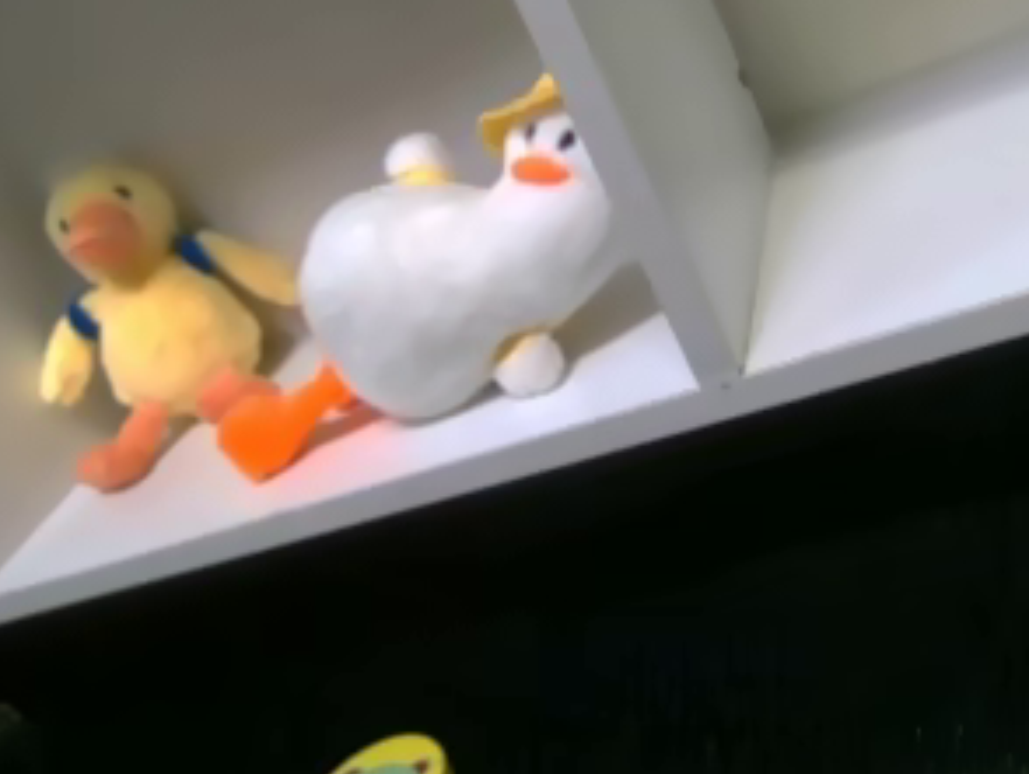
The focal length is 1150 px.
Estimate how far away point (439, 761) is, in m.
0.362
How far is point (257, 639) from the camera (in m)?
0.491
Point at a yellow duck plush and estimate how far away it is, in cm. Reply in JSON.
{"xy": [162, 323], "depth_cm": 46.8}
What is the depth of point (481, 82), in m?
0.462
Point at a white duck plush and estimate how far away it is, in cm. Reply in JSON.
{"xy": [449, 267], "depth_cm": 34.7}
